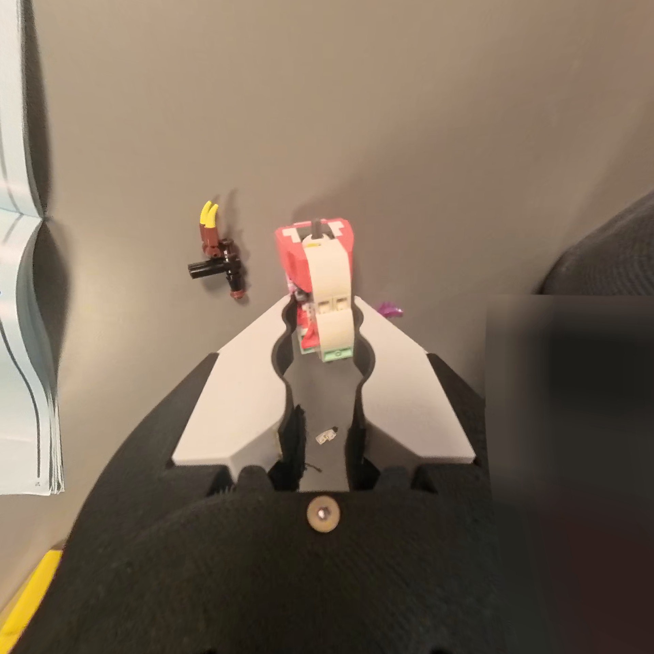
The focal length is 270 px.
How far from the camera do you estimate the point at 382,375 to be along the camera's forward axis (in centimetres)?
8.6

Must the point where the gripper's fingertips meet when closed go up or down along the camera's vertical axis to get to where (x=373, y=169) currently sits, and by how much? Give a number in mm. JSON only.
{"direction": "up", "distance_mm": 65}

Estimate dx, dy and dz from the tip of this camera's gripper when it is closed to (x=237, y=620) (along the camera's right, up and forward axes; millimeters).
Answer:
(-13, -57, -113)

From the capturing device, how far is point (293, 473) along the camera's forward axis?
24.7 centimetres

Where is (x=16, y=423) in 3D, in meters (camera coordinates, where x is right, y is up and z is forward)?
(-0.180, -0.056, 0.160)

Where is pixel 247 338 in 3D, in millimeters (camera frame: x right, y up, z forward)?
(-29, -4, 101)

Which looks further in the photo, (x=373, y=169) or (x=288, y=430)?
(x=373, y=169)

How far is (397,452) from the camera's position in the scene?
66mm

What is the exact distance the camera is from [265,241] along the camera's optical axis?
0.14 metres

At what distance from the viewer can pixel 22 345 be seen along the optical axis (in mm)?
124

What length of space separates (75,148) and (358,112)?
119 millimetres

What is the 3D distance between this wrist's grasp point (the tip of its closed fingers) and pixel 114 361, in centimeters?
12.7

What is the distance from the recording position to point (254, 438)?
0.219 ft

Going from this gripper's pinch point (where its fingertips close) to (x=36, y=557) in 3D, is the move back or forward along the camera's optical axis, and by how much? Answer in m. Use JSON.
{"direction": "forward", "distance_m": 0.070}

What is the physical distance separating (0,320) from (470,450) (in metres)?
0.18

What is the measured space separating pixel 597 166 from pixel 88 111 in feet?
0.88

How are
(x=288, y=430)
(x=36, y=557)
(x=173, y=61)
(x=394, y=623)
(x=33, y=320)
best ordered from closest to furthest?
(x=394, y=623) < (x=288, y=430) < (x=173, y=61) < (x=33, y=320) < (x=36, y=557)

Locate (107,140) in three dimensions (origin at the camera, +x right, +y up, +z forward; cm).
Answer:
(-8.8, 7.5, 11.0)

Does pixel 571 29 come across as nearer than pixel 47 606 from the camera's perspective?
No

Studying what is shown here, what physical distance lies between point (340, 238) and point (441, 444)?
3.44 inches

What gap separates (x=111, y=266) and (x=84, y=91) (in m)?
0.07

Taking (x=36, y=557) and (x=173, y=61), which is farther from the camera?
(x=36, y=557)

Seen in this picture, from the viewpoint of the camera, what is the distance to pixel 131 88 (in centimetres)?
10.4

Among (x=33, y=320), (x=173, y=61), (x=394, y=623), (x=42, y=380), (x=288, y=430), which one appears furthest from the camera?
(x=42, y=380)

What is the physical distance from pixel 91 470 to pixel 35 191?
18.1 cm

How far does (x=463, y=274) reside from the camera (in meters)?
0.19

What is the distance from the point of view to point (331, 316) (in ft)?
0.39
